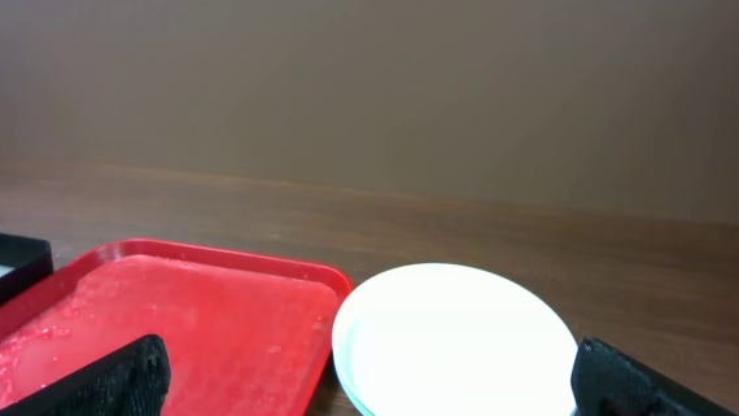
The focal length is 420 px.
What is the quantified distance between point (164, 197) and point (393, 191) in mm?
338

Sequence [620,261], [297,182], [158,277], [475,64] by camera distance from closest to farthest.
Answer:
[158,277] < [620,261] < [475,64] < [297,182]

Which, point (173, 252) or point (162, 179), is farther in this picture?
point (162, 179)

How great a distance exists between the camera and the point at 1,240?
0.433m

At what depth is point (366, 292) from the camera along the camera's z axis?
14.34 inches

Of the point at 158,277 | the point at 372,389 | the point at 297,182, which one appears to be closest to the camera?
the point at 372,389

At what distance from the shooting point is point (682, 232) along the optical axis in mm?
531

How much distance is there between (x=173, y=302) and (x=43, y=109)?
576 mm

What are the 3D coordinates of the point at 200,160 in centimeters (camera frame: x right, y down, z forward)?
(-28.2, -8.0, 70.0)

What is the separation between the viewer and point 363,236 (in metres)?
0.518

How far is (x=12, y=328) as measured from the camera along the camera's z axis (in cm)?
36.0

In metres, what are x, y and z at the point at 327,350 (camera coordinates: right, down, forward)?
(-0.033, 0.112, 0.332)

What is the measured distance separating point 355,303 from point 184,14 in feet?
1.638

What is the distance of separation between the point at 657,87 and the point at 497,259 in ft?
0.959

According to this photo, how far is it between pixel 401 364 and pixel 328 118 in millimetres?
391

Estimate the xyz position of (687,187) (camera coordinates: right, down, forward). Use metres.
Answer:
(0.417, -0.027, 0.544)

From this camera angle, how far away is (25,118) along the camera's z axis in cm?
75.2

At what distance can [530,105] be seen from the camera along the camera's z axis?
0.544m

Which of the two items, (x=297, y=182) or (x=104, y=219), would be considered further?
(x=297, y=182)

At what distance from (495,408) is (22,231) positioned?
0.581 m

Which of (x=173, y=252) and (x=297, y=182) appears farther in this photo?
(x=297, y=182)

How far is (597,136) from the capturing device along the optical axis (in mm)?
542

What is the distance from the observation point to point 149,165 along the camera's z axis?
2.394 ft
